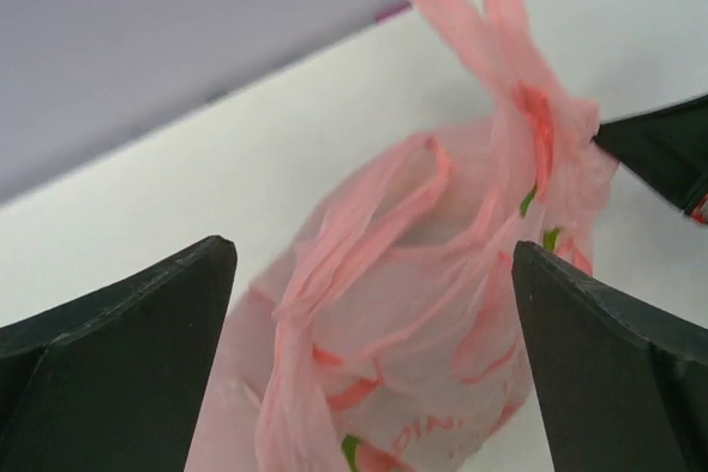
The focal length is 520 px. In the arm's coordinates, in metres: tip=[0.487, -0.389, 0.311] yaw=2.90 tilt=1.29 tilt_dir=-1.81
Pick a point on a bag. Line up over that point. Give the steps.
Bag: at (412, 293)
Spot straight below the gripper: (375, 314)
Error right in the picture ≈ 0.018 m
Error up in the picture ≈ 0.011 m
Picture right, in the arm's axes = (cos(yaw), sin(yaw)) = (cos(2.90), sin(2.90)) = (-0.971, 0.239)
Picture up, in the arm's axes = (-sin(yaw), cos(yaw)) = (-0.239, -0.971)
Move = error right * picture right + error up * picture up = 0.018 * (-0.971, 0.239) + 0.011 * (-0.239, -0.971) = (-0.020, -0.006) m
Target = tip + move = (0.487, -0.389) + (-0.020, -0.006) = (0.467, -0.395) m
Distance to move = sqrt((-0.020)^2 + (-0.006)^2) = 0.021 m
Lined up to begin with (within 0.02 m)? 0.021 >= 0.02, so no
